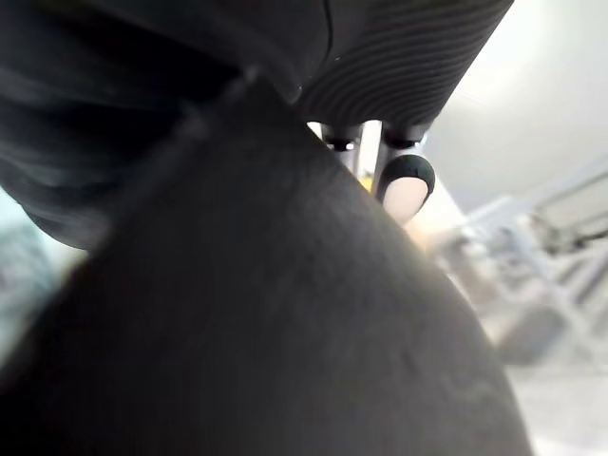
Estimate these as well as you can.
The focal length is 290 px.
For this image, is the spot at pixel (340, 385) less than 100 millimeters away from the camera?
[a] No [b] Yes
b
The spot at pixel (344, 333) — depth?
[a] 252 millimeters [b] 68 millimeters [c] 131 millimeters [d] 483 millimeters
b
depth of the spot at pixel (429, 347)
[a] 80 millimeters [b] 198 millimeters [c] 126 millimeters [d] 311 millimeters
a
